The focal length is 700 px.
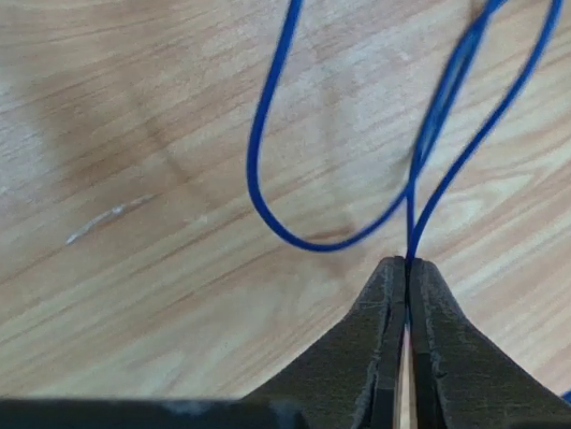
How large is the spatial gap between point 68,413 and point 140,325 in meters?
0.13

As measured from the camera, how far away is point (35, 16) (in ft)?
0.45

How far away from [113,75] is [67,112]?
0.01 m

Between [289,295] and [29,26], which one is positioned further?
[289,295]

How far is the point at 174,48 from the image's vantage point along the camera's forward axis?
143mm

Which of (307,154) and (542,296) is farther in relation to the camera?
(542,296)

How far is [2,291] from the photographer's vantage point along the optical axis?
0.15 meters

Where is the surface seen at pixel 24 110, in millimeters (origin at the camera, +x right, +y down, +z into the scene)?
(-48, -20, 141)

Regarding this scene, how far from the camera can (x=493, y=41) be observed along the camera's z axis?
6.28 inches

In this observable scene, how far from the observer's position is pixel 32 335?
155 millimetres

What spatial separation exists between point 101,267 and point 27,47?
4.6 centimetres

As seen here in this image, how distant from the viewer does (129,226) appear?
0.15 m

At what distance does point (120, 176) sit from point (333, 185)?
4.6 cm

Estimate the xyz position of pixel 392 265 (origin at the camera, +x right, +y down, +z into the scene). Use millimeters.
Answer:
(21, 10, 138)

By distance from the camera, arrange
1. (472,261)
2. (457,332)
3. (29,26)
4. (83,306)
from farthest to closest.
(472,261) → (83,306) → (29,26) → (457,332)

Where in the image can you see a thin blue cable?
[541,47]

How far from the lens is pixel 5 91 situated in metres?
0.14

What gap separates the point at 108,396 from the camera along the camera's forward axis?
16.4cm
